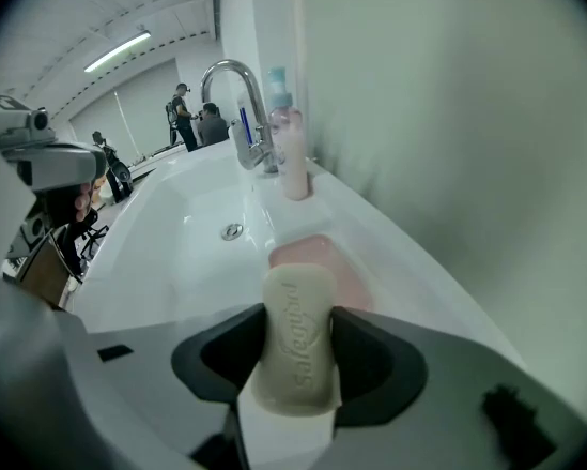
In camera coordinates, point column 246, row 313 has a depth of 87 millimetres.
In camera coordinates, point column 169, row 258 has a depth of 371 millimetres.
From the lens, point column 191, row 259 is about 386 millimetres away.
